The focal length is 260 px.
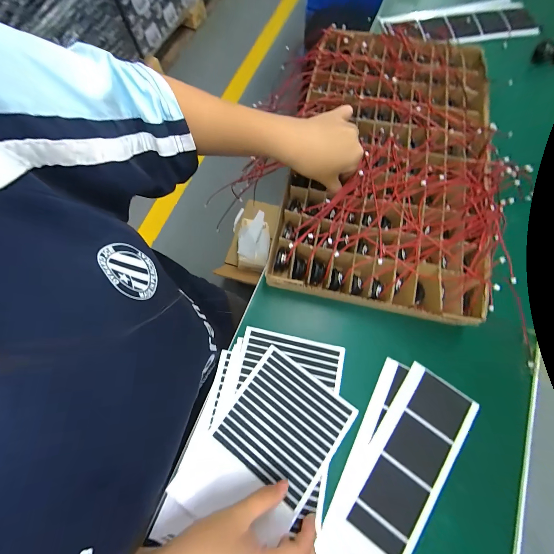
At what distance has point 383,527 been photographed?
10.26 inches

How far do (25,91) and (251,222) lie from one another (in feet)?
2.192

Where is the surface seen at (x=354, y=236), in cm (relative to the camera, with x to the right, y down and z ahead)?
(9.4, -4.9, 31.2)

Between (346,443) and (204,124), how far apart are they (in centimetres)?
38.4

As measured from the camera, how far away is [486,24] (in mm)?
487

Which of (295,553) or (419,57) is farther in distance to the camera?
(419,57)

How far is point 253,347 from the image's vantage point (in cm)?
31.4

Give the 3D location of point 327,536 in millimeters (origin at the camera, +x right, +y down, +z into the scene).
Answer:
(51, 260, 256)

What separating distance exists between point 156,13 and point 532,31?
5.266 ft

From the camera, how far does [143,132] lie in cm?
26.1

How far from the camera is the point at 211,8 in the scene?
1601mm

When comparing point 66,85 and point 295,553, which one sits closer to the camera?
point 66,85

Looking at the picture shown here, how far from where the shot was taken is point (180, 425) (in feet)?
0.819

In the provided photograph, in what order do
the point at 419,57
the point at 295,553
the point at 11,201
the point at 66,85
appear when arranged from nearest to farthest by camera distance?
the point at 11,201 → the point at 66,85 → the point at 295,553 → the point at 419,57

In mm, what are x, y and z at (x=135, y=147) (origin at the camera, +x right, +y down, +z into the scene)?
(-139, -127, 250)

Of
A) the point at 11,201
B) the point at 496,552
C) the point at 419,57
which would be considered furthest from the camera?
the point at 419,57

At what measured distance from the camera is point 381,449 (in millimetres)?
278

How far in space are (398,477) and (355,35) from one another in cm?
62.5

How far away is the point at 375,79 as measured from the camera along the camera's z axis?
0.389m

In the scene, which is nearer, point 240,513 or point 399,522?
point 240,513

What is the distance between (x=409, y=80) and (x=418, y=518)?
564mm

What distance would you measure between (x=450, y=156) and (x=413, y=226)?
12.7 centimetres

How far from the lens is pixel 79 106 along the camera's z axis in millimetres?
185
